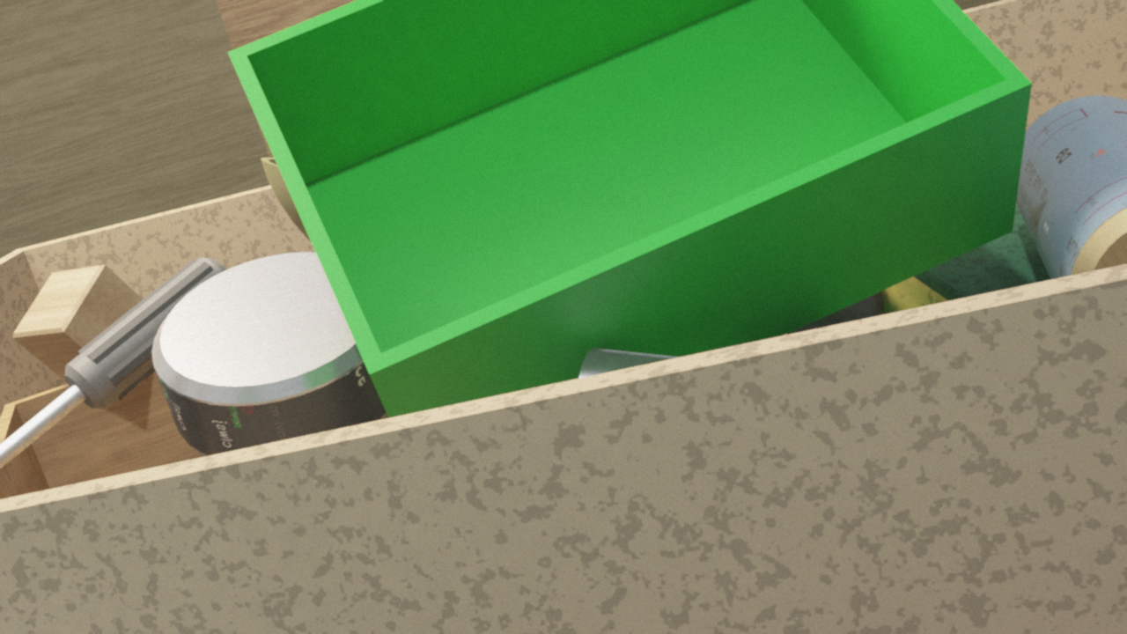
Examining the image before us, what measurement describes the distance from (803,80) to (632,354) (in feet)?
0.49

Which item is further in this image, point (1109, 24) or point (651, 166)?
point (1109, 24)

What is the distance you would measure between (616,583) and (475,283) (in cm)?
15.2

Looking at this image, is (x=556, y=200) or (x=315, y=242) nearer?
(x=315, y=242)

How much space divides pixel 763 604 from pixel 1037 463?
7.1cm

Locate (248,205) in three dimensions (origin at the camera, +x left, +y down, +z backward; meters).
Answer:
(0.159, -0.056, -0.763)

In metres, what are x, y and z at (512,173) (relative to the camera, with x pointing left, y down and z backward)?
(0.017, -0.049, -0.511)

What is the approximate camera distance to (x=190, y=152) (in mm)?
3564

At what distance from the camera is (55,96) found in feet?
11.40

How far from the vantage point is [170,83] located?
11.542ft

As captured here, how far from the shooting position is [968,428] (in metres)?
0.33

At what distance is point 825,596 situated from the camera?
350 mm

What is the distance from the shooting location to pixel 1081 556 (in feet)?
1.11

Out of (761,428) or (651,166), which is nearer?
(761,428)

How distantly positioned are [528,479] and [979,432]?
0.10 m

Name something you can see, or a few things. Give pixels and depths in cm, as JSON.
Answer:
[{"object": "can", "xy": [262, 358], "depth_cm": 50.0}, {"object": "bin", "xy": [616, 152], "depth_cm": 50.9}]

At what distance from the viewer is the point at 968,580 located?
0.34 meters

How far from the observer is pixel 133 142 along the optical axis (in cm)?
353.2
